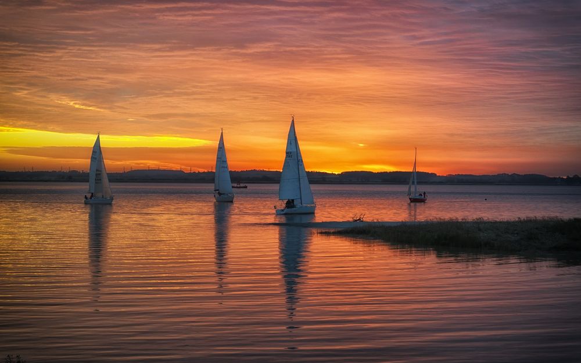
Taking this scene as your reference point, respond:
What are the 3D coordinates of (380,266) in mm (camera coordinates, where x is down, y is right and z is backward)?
(3723, 3938, -26141)

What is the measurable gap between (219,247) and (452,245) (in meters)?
13.6

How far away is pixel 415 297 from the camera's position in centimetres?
1866

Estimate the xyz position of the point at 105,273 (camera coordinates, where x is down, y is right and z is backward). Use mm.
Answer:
(3649, -7309, -23688)

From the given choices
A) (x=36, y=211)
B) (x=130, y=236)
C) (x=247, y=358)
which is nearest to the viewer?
(x=247, y=358)

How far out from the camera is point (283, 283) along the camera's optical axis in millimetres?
21266

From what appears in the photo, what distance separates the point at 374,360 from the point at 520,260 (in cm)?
1903

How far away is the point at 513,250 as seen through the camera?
107 feet

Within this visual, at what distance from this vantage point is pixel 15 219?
58969 mm

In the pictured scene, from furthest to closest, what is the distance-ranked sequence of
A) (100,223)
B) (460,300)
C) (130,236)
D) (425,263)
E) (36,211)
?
(36,211)
(100,223)
(130,236)
(425,263)
(460,300)

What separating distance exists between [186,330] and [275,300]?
14.2 feet

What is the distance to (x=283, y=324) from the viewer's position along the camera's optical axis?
48.3 ft

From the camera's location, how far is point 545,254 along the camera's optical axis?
30.9 metres

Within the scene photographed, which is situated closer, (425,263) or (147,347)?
(147,347)

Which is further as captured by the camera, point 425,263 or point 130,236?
point 130,236

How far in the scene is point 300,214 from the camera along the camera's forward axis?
68.2 metres

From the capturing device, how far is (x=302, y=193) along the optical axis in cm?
6900

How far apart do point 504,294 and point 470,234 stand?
55.4ft

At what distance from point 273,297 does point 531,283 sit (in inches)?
376

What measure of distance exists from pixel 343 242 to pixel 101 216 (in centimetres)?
3776

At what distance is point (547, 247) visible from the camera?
3291 cm

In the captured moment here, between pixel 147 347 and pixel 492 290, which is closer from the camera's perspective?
pixel 147 347

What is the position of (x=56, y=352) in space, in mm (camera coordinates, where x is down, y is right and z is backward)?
(3512, -4804, -12289)
